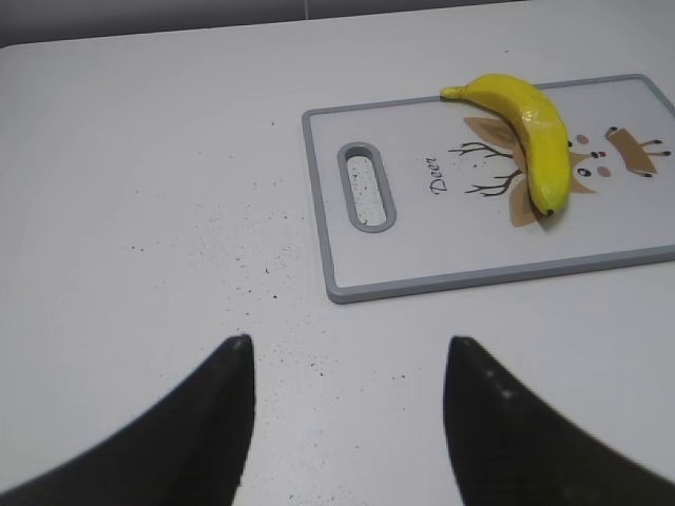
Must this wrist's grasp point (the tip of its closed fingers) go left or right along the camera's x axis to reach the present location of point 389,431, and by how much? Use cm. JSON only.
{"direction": "right", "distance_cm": 2.8}

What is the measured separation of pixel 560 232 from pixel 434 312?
12.4 cm

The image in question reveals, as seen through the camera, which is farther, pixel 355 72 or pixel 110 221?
pixel 355 72

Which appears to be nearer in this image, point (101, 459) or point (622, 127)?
point (101, 459)

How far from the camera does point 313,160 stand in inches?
18.36

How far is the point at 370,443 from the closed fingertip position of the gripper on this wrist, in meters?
0.218

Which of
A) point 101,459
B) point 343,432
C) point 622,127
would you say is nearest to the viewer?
point 101,459

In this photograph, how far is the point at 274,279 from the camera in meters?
0.392

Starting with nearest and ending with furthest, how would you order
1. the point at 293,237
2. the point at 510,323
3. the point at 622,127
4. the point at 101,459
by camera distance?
the point at 101,459 → the point at 510,323 → the point at 293,237 → the point at 622,127

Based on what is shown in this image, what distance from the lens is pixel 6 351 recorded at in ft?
1.185

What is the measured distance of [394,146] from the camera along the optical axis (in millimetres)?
472

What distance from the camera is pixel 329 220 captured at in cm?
42.2

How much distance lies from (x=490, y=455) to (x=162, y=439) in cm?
5.4

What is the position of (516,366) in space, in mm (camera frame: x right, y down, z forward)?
(116, 85, 345)

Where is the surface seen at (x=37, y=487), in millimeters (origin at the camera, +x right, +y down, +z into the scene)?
(-37, 30, 64)

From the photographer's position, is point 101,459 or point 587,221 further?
point 587,221

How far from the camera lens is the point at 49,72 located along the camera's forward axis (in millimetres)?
566

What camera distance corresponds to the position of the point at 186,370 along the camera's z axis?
1.144 ft

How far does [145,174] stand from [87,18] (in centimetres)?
30.2

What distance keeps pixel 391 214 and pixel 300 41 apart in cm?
27.9

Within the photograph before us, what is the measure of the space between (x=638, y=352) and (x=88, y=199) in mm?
441

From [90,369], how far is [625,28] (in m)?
0.630

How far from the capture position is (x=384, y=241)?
0.406m

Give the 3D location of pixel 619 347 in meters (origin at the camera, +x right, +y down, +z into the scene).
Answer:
(0.188, 0.073, 0.351)

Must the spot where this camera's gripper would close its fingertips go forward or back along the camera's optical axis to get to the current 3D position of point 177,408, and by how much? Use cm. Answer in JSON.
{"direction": "back", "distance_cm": 3.5}

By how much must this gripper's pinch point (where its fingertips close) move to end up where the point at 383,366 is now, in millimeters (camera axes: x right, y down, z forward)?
(26, 53, 227)

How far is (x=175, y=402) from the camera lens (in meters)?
0.087
